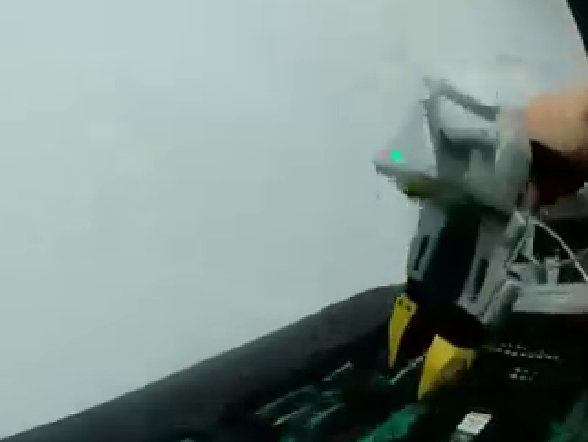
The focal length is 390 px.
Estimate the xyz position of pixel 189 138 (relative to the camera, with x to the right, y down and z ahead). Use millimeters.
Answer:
(-166, -138, 609)

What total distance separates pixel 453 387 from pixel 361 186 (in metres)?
0.580

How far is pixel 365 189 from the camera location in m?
0.805

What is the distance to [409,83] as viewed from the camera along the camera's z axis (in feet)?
3.065

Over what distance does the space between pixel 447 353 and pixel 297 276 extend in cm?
48.2

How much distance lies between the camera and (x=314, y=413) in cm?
27.1

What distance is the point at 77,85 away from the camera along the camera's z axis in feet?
1.698

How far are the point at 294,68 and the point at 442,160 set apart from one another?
25.13 inches

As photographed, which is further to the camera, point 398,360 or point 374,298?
point 374,298

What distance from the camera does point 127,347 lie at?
1.670ft

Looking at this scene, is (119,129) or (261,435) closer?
(261,435)

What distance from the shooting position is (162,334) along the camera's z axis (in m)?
0.542

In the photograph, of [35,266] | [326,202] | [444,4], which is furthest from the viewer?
[444,4]

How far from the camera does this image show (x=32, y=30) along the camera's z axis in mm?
478

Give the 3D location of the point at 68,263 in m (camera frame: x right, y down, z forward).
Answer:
(-0.317, 0.048, 0.482)

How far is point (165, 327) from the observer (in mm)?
546

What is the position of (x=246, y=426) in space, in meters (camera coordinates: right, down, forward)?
(-0.037, 0.160, 0.274)

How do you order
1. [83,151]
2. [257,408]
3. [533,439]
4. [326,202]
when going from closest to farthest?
[533,439] < [257,408] < [83,151] < [326,202]

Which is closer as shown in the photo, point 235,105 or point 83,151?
point 83,151

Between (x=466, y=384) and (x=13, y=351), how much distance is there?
1.804 ft

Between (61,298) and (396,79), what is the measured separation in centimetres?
86.0

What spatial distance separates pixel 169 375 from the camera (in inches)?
20.74

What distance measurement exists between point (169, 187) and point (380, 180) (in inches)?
17.92
